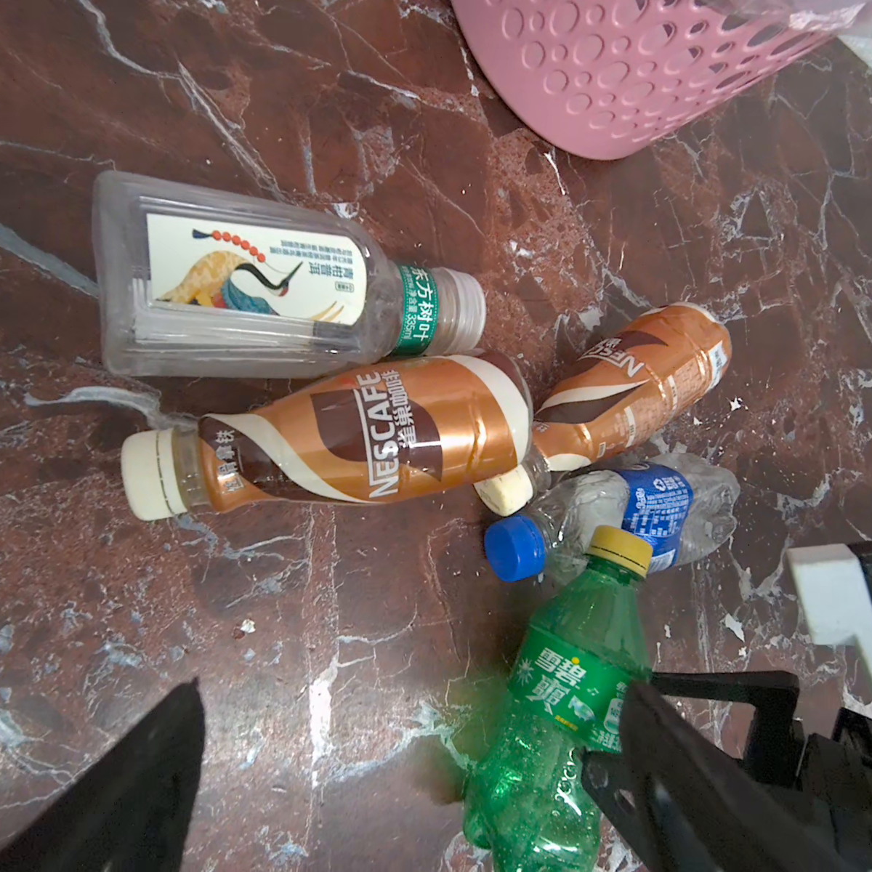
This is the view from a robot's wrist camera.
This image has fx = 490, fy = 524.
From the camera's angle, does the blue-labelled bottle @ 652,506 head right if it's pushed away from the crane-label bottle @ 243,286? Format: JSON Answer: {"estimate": "yes"}
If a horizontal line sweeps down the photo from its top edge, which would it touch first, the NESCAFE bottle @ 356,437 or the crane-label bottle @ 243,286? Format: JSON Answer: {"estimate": "the crane-label bottle"}
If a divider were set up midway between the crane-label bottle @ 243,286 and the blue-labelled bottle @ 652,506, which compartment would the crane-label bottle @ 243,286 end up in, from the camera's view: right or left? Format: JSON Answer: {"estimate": "left"}
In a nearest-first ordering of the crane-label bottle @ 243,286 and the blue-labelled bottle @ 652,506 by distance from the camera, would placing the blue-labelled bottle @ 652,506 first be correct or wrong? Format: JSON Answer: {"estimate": "wrong"}
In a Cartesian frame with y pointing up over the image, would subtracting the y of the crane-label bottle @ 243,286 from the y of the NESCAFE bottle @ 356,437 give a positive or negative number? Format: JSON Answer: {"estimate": "negative"}
